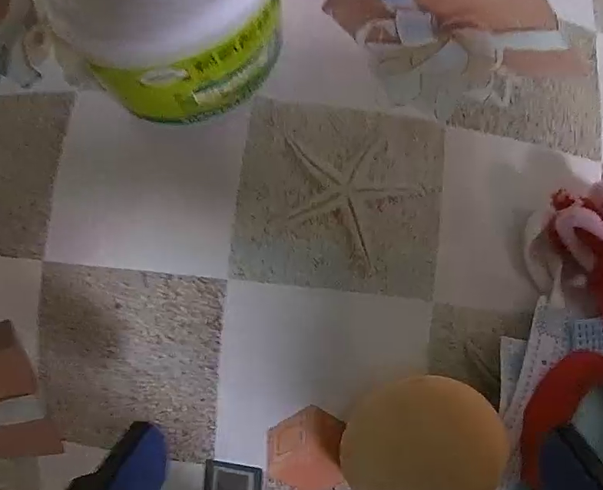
the spot at (132, 338) camera distance	145 mm
farther of the spot at (390, 488) and the spot at (448, 273)	the spot at (448, 273)
depth of the spot at (205, 284)	147 mm
estimated 3D distance, the spot at (601, 415) to the spot at (390, 488)	75 mm
estimated depth of the spot at (601, 415)	124 mm
the spot at (504, 253) z distance from camera	150 mm
the spot at (481, 489) depth from viewpoint	115 mm
